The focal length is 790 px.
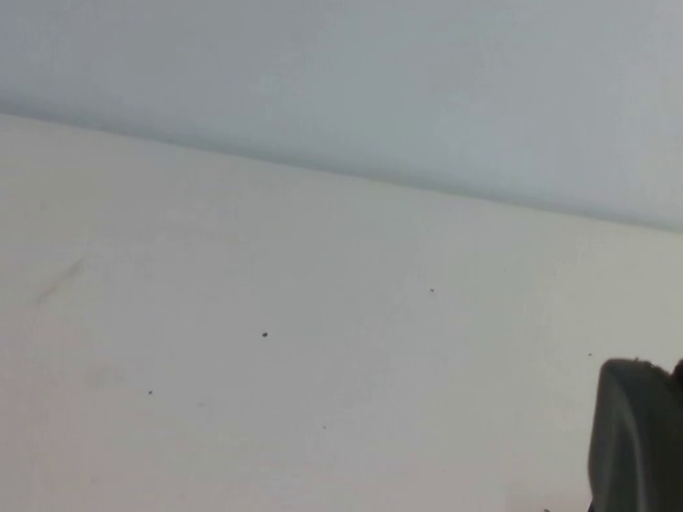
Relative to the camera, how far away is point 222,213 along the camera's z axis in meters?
0.692

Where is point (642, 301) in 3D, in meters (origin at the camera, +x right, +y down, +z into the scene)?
(0.247, 0.037, 0.649)

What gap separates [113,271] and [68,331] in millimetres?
84

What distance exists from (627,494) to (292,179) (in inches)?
27.78

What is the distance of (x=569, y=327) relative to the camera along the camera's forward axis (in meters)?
0.591

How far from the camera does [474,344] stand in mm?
552

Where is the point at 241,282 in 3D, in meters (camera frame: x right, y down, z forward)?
(-0.074, 0.020, 0.586)

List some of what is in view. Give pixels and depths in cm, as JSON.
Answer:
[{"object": "back wall", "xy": [365, 30], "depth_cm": 68.9}]

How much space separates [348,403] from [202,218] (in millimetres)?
269

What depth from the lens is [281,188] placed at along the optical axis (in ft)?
2.505

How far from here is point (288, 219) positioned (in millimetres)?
700

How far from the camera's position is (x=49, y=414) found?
0.428 metres

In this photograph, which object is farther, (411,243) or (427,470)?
(411,243)

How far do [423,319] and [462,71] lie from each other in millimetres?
256

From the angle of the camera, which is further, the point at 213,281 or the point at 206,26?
the point at 206,26

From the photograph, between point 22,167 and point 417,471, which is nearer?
point 417,471

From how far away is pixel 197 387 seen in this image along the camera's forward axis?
1.528 feet

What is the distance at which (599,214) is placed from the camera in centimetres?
79.0
